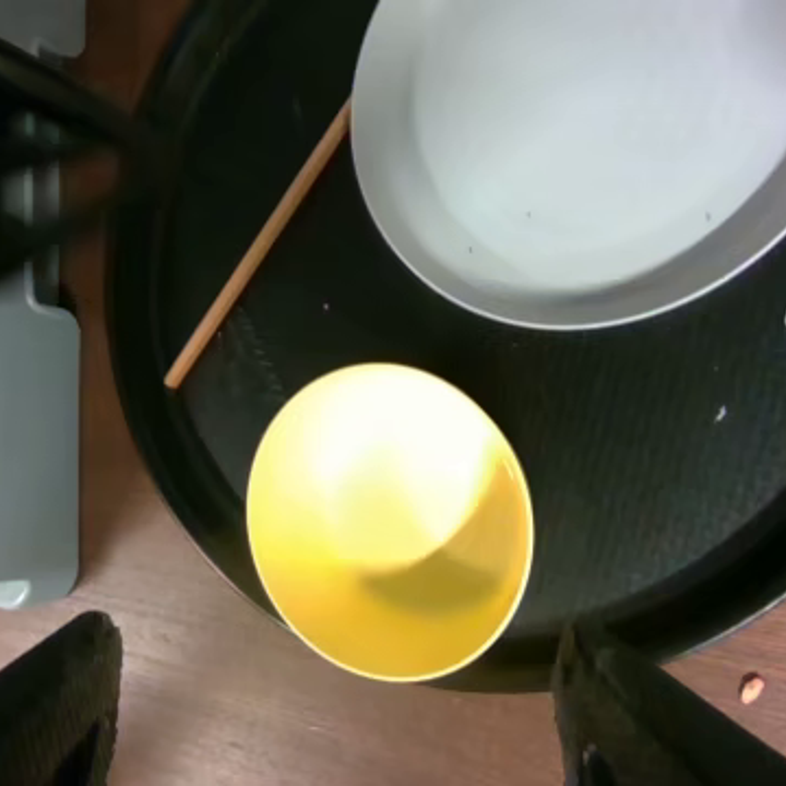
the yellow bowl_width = 12 cm
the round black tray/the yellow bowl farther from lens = the yellow bowl
